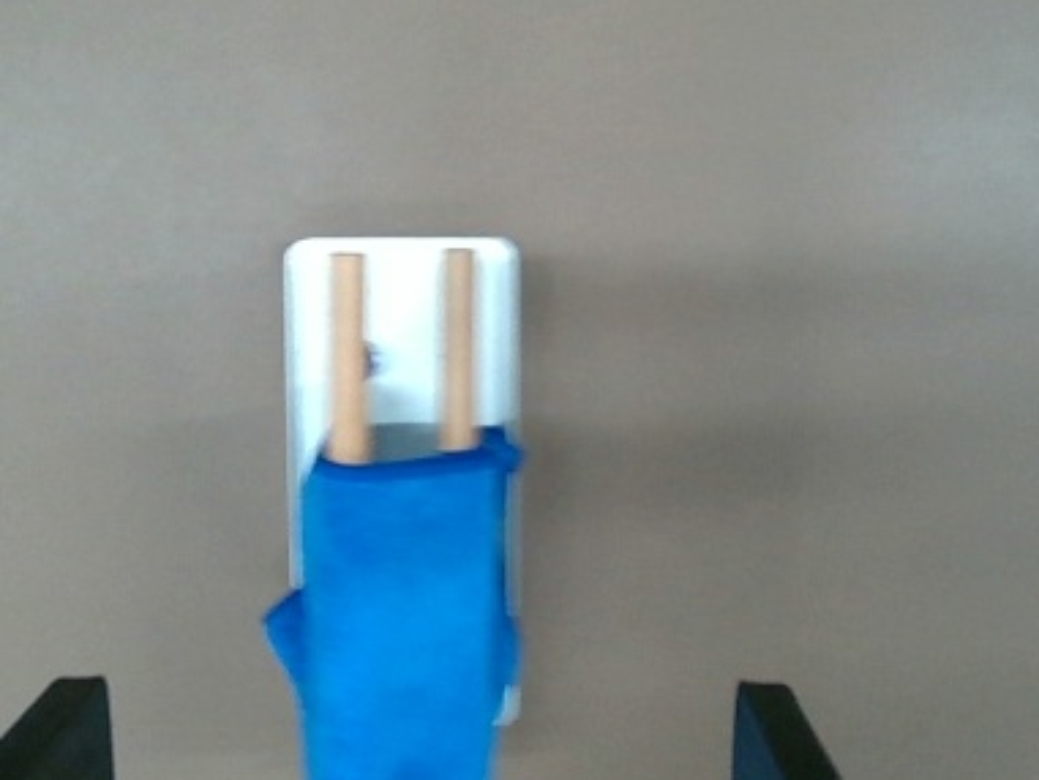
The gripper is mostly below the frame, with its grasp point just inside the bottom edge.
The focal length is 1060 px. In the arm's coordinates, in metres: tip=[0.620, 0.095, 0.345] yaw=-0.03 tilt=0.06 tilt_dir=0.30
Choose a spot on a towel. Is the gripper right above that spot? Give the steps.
Towel: pixel (402, 647)
Going straight down, the gripper lands at: (426, 476)
Gap right in the picture ≈ -0.011 m
Gap up in the picture ≈ -0.065 m
Picture right, in the arm's axes = (cos(yaw), sin(yaw)) = (cos(-0.03), sin(-0.03)) = (1.000, -0.030)
Picture up, in the arm's axes = (-sin(yaw), cos(yaw)) = (0.030, 1.000)
Move = gap right × picture right + gap up × picture up = -0.011 × (1.000, -0.030) + (-0.065) × (0.030, 1.000) = (-0.013, -0.065) m
Goal = tip + move = (0.620, 0.095) + (-0.013, -0.065) = (0.607, 0.030) m
Distance to move = √((-0.013)² + (-0.065)²) = 0.066 m
Lined up (within 0.02 m)? 0.066 ≥ 0.02, so no
